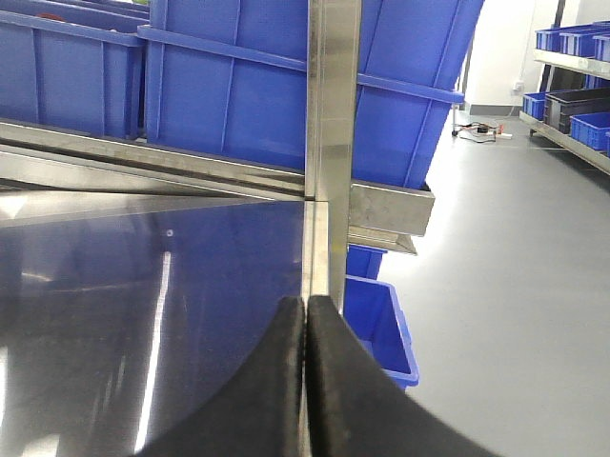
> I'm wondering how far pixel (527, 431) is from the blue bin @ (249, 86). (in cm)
117 centimeters
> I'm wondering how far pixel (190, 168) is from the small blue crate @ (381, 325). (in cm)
74 centimeters
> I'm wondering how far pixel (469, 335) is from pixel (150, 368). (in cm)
153 centimeters
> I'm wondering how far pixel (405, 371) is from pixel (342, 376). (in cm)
100 centimeters
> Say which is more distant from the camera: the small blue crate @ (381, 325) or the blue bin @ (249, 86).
the small blue crate
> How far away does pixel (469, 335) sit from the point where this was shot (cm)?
166 centimeters
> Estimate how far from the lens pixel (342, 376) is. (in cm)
8 centimeters
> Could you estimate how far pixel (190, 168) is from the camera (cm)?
71 centimeters
